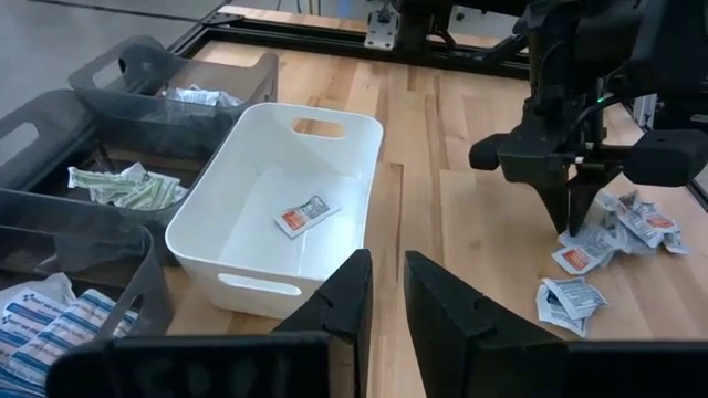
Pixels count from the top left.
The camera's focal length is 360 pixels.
(1) camera to the spot at (555, 206) distance pls
Options: 65.0cm | 35.2cm
Solution: 35.2cm
(2) How much distance separates the camera from the spot at (256, 307)?
Options: 27.5cm | 46.3cm
Solution: 27.5cm
(3) how far is it the spot at (381, 207) to the spot at (560, 103)
Options: 19.2cm | 10.2cm | 5.4cm
Solution: 19.2cm
(4) How much depth separates the spot at (596, 117) from the spot at (481, 206)?
Options: 10.0cm | 19.1cm
Solution: 10.0cm
(5) Range to the spot at (570, 147)?
Options: 44.4cm | 28.2cm
Solution: 28.2cm
(6) How far do you reckon the spot at (555, 206) is from the spot at (570, 147)?
Options: 4.8cm | 16.2cm | 8.9cm
Solution: 8.9cm
